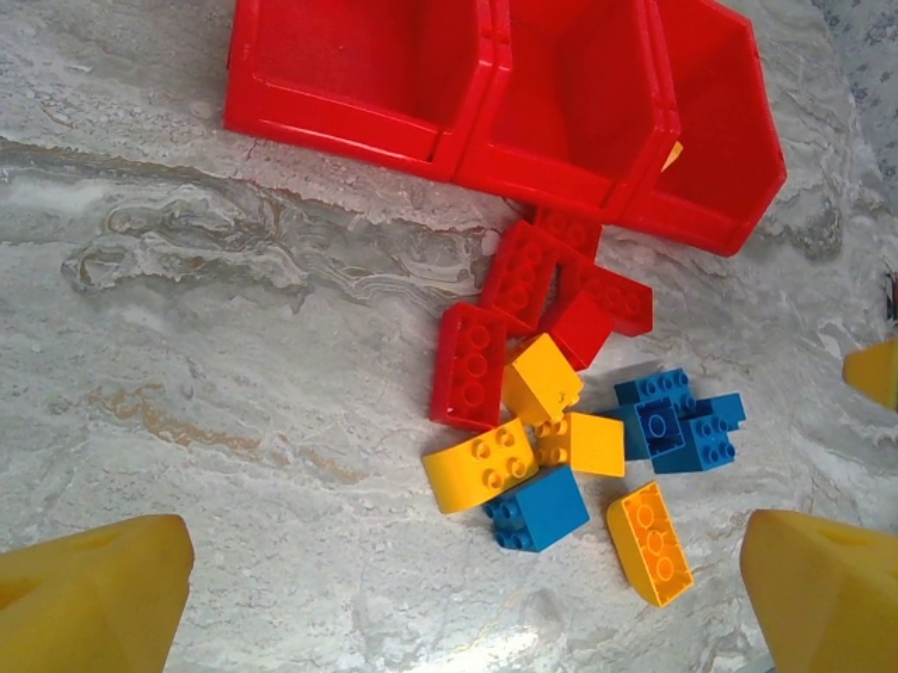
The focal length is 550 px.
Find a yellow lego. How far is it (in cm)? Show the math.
Location: (653, 560)
Endpoints: (629, 495), (669, 603)
Size in pixels = sqrt((669 - 629)^2 + (603 - 495)^2) = 115 px
Actual size: about 6.3 cm
Depth = focal length * actual size / size in pixels = 550 * 6.3 / 115 = 30.1 cm
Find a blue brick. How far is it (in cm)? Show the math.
Location: (543, 508)
Endpoints: (496, 537), (577, 489)
Size in pixels = sqrt((577 - 496)^2 + (537 - 489)^2) = 94 px
Actual size: about 4.9 cm
Depth = focal length * actual size / size in pixels = 550 * 4.9 / 94 = 28.7 cm
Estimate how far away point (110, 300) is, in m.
0.24
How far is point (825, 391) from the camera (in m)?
0.48
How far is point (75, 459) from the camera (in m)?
0.22
